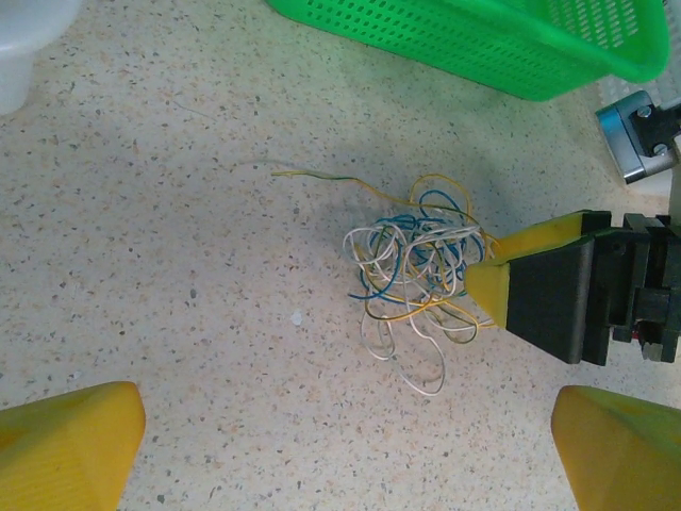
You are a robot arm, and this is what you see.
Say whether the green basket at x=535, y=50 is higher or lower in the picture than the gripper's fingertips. The green basket at x=535, y=50 is higher in the picture.
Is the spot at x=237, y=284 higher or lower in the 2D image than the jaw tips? The spot at x=237, y=284 is higher in the 2D image.
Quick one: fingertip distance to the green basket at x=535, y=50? I estimate 33.0 cm.
